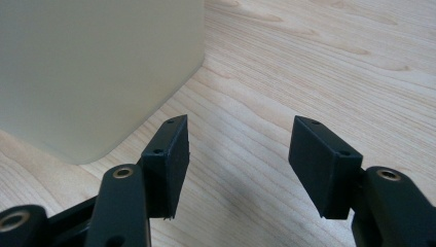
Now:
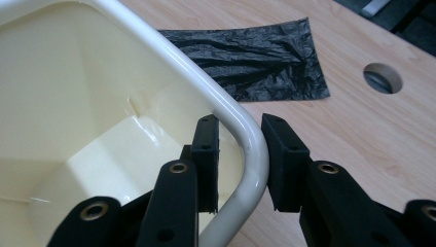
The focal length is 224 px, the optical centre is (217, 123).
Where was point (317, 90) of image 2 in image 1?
out of view
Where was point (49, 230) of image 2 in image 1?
out of view
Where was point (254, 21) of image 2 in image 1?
out of view
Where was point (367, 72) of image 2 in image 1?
out of view
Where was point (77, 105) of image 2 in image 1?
out of view
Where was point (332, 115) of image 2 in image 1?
out of view
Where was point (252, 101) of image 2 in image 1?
out of view
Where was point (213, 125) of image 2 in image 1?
on the gripper
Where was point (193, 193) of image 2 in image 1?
on the gripper
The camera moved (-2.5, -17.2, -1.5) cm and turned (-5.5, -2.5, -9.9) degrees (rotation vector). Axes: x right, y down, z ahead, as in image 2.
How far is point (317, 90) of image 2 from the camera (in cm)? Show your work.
Match in image 1: out of view, so can't triangulate
Depth ~ 27.3 cm
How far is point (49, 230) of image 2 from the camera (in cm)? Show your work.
Match in image 1: out of view, so can't triangulate
Depth ~ 20.0 cm
